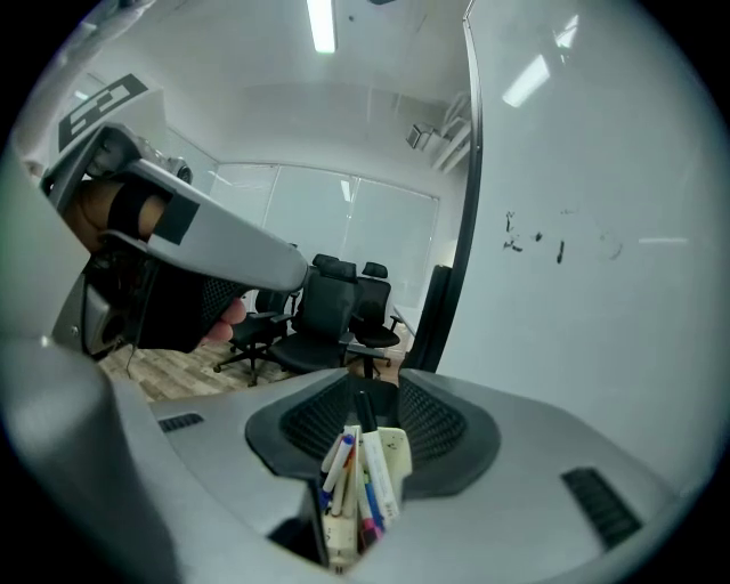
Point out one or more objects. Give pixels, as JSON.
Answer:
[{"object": "cream holder", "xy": [396, 451]}, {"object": "whiteboard", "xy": [593, 229]}, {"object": "marker", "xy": [376, 467]}]

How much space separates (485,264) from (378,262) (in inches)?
83.40

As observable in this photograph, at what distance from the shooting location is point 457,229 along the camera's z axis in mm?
2025

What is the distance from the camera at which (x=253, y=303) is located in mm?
2154

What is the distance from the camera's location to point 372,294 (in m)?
2.102

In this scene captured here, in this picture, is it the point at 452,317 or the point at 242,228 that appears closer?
the point at 242,228

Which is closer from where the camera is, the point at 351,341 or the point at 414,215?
the point at 351,341

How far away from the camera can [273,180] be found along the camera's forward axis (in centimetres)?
196.2

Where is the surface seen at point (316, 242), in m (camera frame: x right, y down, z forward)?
(-0.669, -0.579, 2.126)

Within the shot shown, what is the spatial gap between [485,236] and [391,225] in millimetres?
2183

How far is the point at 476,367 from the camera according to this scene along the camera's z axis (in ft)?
0.318

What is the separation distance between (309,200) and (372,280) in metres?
1.322

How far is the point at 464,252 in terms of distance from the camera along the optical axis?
0.444ft

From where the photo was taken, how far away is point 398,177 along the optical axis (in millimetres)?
2059

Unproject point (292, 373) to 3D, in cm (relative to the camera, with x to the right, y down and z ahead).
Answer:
(-73.9, 83.4, 149.8)

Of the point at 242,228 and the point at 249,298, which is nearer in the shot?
the point at 242,228

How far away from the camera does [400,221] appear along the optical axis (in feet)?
7.035

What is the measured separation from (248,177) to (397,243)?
232.8 centimetres
